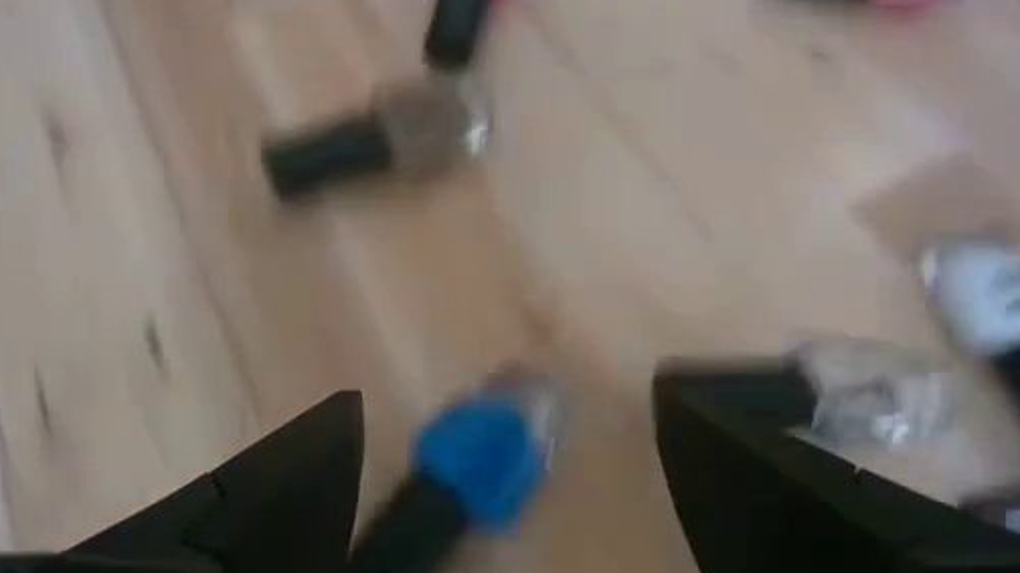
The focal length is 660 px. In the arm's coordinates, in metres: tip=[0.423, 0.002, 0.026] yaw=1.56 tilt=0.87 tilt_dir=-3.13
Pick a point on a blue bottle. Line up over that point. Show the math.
Blue bottle: at (470, 464)
Going straight down, the gripper lands at: (512, 453)
Offset right in the image ≈ -0.008 m
Offset up in the image ≈ -0.003 m
Image right, in the arm's axes = (cos(yaw), sin(yaw)) = (cos(1.56), sin(1.56)) = (0.011, 1.000)
Image up, in the arm's axes = (-sin(yaw), cos(yaw)) = (-1.000, 0.011)
Move = offset right × image right + offset up × image up = -0.008 × (0.011, 1.000) + (-0.003) × (-1.000, 0.011) = (0.003, -0.008) m
New position = tip + move = (0.423, 0.002) + (0.003, -0.008) = (0.426, -0.006) m
Distance to move = √(0.003² + (-0.008)²) = 0.009 m
Lined up before the move (within 0.02 m)? 0.009 < 0.02, so yes
